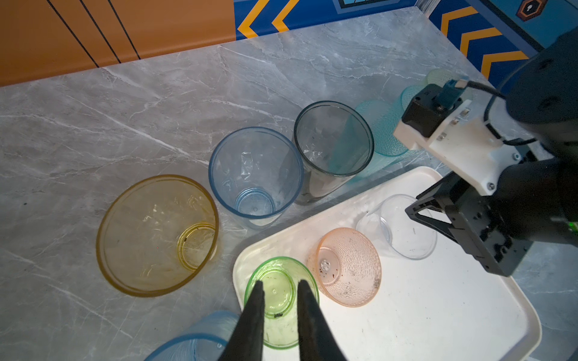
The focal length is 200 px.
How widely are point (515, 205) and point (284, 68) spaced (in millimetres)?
396

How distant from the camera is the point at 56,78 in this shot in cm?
34.4

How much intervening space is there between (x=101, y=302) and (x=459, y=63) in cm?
82.7

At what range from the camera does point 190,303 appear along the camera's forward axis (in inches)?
9.94

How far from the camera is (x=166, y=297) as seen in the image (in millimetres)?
252

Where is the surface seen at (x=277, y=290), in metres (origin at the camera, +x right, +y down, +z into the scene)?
(-0.006, 0.139, 0.264)

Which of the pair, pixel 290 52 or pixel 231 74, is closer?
pixel 231 74

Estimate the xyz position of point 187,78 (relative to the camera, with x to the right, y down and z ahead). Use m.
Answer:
(-0.177, -0.172, 0.380)

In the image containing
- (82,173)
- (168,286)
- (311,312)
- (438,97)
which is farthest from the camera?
(82,173)

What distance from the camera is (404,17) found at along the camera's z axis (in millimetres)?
559

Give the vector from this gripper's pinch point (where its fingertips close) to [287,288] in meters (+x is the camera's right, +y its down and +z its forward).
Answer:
(0.008, 0.087, 0.173)

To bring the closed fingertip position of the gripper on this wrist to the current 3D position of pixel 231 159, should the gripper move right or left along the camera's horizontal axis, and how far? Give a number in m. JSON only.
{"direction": "left", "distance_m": 0.048}

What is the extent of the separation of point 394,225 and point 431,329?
134mm

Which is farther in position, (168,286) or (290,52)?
(290,52)

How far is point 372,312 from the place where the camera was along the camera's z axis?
0.898 ft

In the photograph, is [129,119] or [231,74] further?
[231,74]

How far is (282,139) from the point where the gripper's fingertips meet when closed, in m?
0.132

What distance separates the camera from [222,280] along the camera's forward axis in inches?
10.49

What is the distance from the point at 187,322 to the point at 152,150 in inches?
9.27

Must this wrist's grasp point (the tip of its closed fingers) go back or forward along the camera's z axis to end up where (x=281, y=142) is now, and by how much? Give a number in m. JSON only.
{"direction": "forward", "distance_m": 0.104}

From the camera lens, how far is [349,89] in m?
0.427

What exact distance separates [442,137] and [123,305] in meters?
0.378

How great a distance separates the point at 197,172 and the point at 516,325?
51.3 centimetres

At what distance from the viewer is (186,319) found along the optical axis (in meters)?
0.247

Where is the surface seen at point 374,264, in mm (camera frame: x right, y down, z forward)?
(104, 92, 226)

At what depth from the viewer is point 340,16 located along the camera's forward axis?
53.8 centimetres

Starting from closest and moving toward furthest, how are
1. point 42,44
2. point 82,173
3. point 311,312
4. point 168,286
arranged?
1. point 311,312
2. point 168,286
3. point 82,173
4. point 42,44
